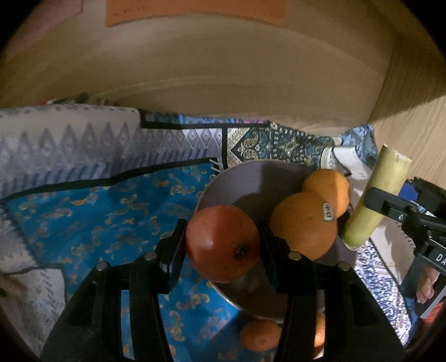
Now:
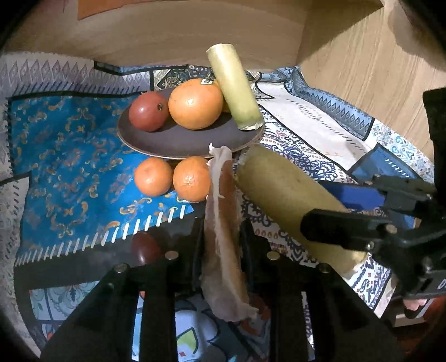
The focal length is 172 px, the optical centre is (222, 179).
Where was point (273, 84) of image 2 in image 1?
[347, 148]
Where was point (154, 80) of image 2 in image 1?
[228, 143]
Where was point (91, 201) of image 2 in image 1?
[179, 346]
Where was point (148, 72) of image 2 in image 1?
[220, 130]
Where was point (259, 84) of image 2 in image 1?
[336, 150]
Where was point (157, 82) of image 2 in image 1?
[232, 146]
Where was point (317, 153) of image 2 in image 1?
[384, 266]
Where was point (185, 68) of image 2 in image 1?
[266, 126]
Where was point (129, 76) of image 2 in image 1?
[192, 131]
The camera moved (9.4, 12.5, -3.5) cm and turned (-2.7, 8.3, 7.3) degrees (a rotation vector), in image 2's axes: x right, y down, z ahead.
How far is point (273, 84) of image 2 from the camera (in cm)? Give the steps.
Same point in image 1: (347, 148)
Lens distortion: too large to triangulate
Depth by eye ≈ 37.3 cm
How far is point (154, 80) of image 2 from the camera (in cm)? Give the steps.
Same point in image 1: (228, 143)
Lens distortion: too large to triangulate
Depth by eye ≈ 26.2 cm
